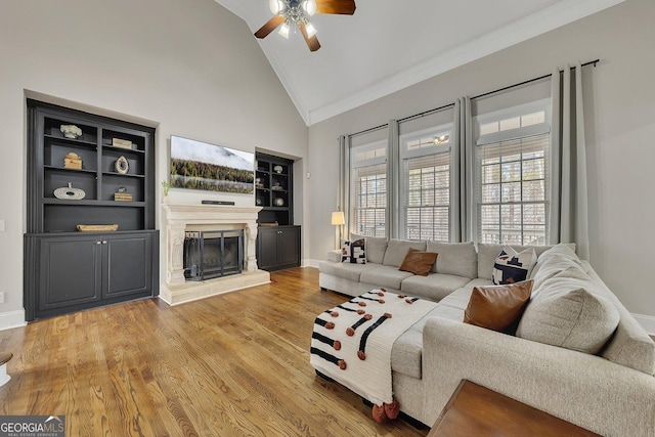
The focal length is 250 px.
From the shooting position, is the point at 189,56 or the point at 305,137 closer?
the point at 189,56

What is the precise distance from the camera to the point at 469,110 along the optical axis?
3.90 m

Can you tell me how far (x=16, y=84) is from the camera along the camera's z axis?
2986 millimetres

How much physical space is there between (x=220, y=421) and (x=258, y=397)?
27 cm

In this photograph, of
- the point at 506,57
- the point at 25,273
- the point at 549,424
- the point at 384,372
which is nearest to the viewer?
the point at 549,424

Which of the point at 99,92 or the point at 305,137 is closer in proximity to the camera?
the point at 99,92

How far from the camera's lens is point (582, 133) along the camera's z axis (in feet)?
9.98

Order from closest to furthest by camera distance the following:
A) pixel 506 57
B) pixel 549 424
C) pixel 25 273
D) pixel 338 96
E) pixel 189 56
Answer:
pixel 549 424, pixel 25 273, pixel 506 57, pixel 189 56, pixel 338 96

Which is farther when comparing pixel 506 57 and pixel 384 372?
pixel 506 57

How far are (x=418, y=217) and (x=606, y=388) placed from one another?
3787 millimetres

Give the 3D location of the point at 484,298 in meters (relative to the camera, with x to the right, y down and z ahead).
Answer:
(0.89, 0.45, 1.44)

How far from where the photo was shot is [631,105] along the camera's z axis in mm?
2871

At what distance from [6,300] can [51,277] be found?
1.32ft

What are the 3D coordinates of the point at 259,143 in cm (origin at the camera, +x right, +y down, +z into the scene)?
(-144, -158, 539)

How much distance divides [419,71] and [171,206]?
4686 mm

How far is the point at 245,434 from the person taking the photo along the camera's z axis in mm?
1489

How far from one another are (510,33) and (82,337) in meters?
6.49

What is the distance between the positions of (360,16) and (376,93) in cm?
129

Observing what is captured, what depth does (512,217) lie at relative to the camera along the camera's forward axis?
12.1 feet

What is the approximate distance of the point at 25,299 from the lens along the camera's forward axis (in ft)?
9.94

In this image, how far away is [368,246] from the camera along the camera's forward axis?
4.51 meters

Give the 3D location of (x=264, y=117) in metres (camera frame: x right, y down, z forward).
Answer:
(-1.35, -2.18, 5.47)

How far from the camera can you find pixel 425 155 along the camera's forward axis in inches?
177
